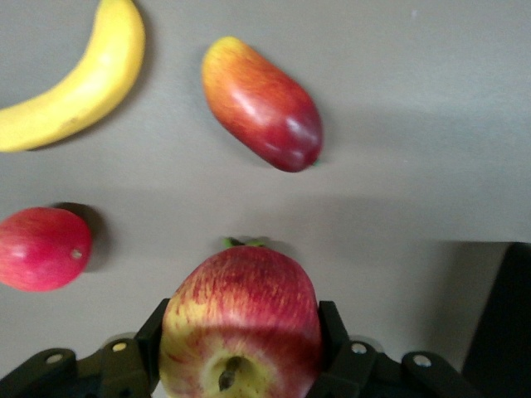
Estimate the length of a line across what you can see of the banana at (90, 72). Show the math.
Actual span: about 15.8 cm
Edges: (19, 150), (141, 17)
Span in pixels = sqrt((141 - 19)^2 + (150 - 17)^2) = 180 px
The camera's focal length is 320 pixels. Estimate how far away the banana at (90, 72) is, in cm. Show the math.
Distance = focal length * actual span / span in pixels = 320 * 15.8 / 180 = 28.1 cm
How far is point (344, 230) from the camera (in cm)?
32.1
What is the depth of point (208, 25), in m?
0.276
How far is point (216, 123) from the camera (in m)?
0.297
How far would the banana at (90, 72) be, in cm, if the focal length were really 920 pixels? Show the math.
Distance = focal length * actual span / span in pixels = 920 * 15.8 / 180 = 80.8 cm
